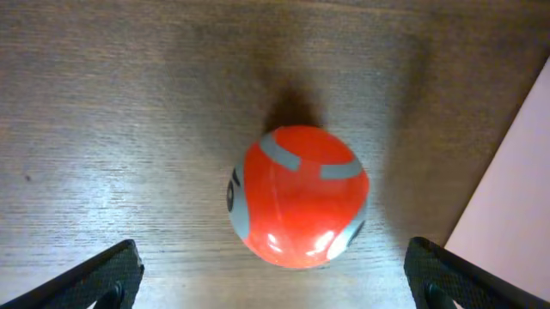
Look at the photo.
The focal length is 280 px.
### I'd like the distance from the camera to the point at column 311, row 22.
116 mm

### Is it the point at column 158, row 189 or the point at column 51, row 293 that's farther from the camera?
The point at column 158, row 189

### Tell me: the point at column 138, row 194 or the point at column 535, row 275, which is nearer the camera?
The point at column 535, row 275

### Let me know the depth of the point at column 103, row 88.
127 mm

### How far is the point at column 158, row 189 located from the point at column 51, row 293?
101 mm

### Range to the point at column 54, row 52?
118 mm

